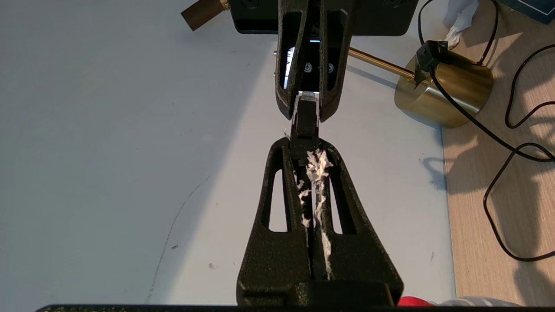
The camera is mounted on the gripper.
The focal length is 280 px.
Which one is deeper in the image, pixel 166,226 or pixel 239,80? Pixel 239,80, it's more distant.
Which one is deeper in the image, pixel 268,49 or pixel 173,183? Pixel 268,49, it's more distant.
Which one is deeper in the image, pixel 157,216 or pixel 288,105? Pixel 157,216, it's more distant.
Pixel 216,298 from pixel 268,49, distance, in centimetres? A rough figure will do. Estimated: 40 centimetres.
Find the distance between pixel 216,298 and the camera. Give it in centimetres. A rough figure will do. It's about 30 centimetres away.
